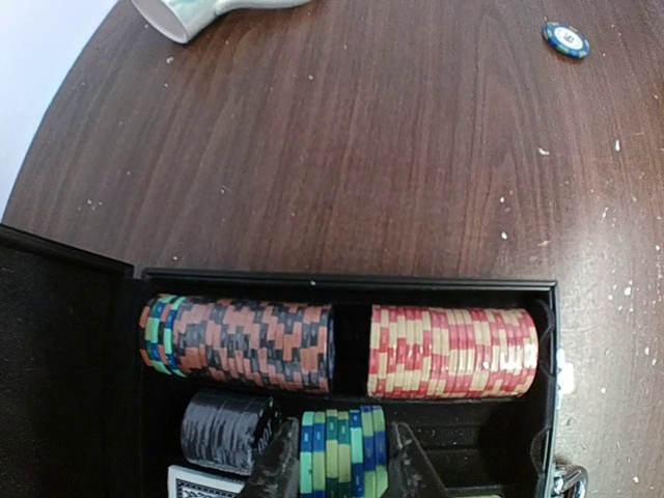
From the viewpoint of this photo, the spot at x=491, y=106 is 200mm away.
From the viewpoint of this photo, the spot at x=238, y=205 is 199mm away.
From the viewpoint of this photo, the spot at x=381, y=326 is 133mm away.
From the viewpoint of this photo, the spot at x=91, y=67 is 261mm away.
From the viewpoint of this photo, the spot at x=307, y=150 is 203mm away.
